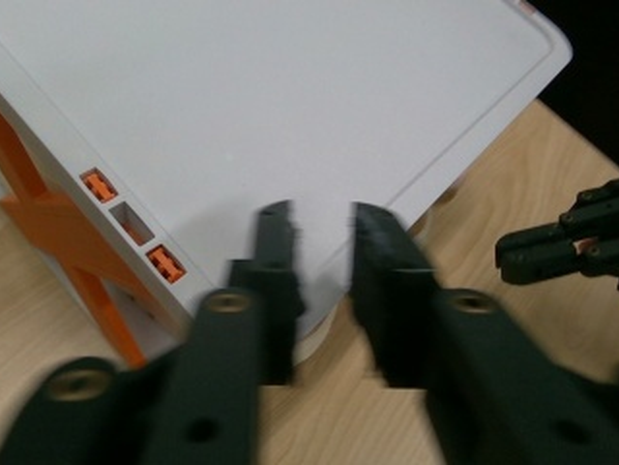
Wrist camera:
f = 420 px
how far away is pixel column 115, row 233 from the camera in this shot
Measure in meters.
0.100 m.
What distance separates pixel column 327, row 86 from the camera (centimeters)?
14.3 cm.
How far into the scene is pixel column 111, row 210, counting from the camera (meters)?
0.100 m.
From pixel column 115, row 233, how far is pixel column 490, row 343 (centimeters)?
8.4 cm.
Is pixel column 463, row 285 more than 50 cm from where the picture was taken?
No.
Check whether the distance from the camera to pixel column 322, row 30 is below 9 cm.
No.
